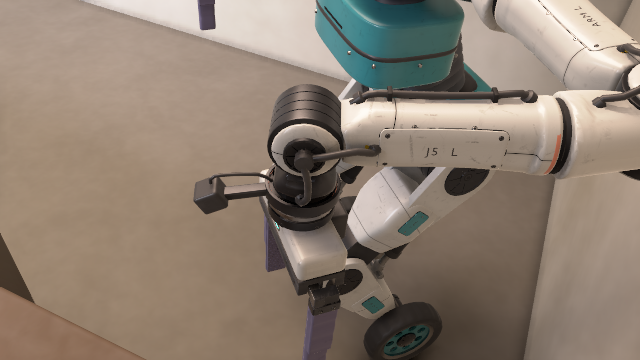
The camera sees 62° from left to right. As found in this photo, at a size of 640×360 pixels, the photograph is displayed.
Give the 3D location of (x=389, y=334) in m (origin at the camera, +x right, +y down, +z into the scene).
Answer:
(0.168, 0.373, 1.292)

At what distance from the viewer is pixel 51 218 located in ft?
5.617

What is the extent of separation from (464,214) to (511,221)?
0.163m

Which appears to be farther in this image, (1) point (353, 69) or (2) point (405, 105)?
(1) point (353, 69)

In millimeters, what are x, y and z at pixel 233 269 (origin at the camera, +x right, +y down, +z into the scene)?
(-261, 270, 1618)

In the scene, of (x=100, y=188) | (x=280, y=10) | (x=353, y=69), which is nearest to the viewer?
(x=353, y=69)

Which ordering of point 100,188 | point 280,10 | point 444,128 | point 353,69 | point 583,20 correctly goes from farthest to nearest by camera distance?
point 280,10
point 100,188
point 353,69
point 583,20
point 444,128

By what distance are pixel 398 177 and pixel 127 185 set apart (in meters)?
1.126

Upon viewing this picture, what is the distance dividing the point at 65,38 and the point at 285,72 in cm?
106.3

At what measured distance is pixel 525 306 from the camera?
159.8 centimetres

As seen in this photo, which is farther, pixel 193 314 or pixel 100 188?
pixel 100 188

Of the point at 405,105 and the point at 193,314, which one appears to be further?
the point at 193,314

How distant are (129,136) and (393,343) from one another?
1277 mm

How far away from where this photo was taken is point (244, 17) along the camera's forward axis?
2460 millimetres

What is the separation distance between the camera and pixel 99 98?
220.4cm

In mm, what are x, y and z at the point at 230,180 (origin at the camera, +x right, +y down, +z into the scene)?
(-318, 2, 1903)

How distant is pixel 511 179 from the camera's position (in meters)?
2.021

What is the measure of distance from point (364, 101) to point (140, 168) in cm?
162.9

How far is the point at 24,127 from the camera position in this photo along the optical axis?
2.033 m

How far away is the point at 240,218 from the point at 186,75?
2.978ft

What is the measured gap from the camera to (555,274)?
4.761 ft

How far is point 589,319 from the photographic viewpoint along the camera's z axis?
3.349ft

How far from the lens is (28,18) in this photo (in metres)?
2.647
